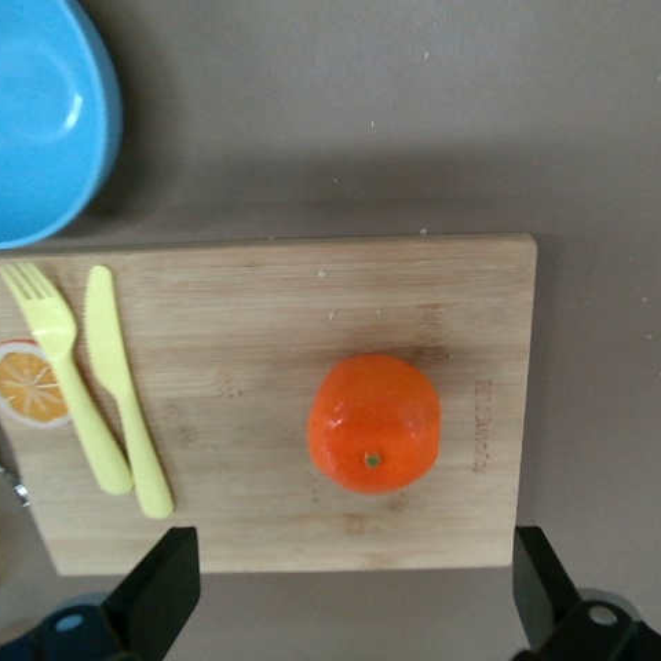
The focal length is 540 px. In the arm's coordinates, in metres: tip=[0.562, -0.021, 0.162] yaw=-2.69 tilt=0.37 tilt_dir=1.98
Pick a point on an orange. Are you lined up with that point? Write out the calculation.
Orange: at (372, 424)
Where the gripper would land: (376, 325)
Gap right in the image ≈ -0.001 m
Gap up in the image ≈ -0.026 m
Image right, in the arm's axes = (cos(yaw), sin(yaw)) = (cos(-2.69), sin(-2.69)) = (-0.900, -0.436)
Image up, in the arm's axes = (-sin(yaw), cos(yaw)) = (0.436, -0.900)
Move = gap right × image right + gap up × image up = -0.001 × (-0.900, -0.436) + (-0.026) × (0.436, -0.900) = (-0.010, 0.024) m
Goal = tip + move = (0.562, -0.021) + (-0.010, 0.024) = (0.552, 0.003) m
Length of the move = √((-0.010)² + 0.024²) = 0.026 m
Lined up (within 0.02 m)? 0.026 ≥ 0.02, so no
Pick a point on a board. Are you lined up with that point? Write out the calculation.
Board: at (251, 358)
Where the gripper would land: (376, 325)
Gap right in the image ≈ -0.074 m
Gap up in the image ≈ -0.019 m
Image right, in the arm's axes = (cos(yaw), sin(yaw)) = (cos(-2.69), sin(-2.69)) = (-0.900, -0.436)
Image up, in the arm's axes = (-sin(yaw), cos(yaw)) = (0.436, -0.900)
Move = gap right × image right + gap up × image up = -0.074 × (-0.900, -0.436) + (-0.019) × (0.436, -0.900) = (0.058, 0.049) m
Goal = tip + move = (0.562, -0.021) + (0.058, 0.049) = (0.620, 0.028) m
Length of the move = √(0.058² + 0.049²) = 0.076 m
Lined up (within 0.02 m)? 0.076 ≥ 0.02, so no
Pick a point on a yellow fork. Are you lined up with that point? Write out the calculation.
Yellow fork: at (64, 373)
Where the gripper would land: (376, 325)
Gap right in the image ≈ -0.181 m
Gap up in the image ≈ -0.022 m
Image right, in the arm's axes = (cos(yaw), sin(yaw)) = (cos(-2.69), sin(-2.69)) = (-0.900, -0.436)
Image up, in the arm's axes = (-sin(yaw), cos(yaw)) = (0.436, -0.900)
Move = gap right × image right + gap up × image up = -0.181 × (-0.900, -0.436) + (-0.022) × (0.436, -0.900) = (0.153, 0.099) m
Goal = tip + move = (0.562, -0.021) + (0.153, 0.099) = (0.715, 0.078) m
Length of the move = √(0.153² + 0.099²) = 0.182 m
Lined up (within 0.02 m)? 0.182 ≥ 0.02, so no
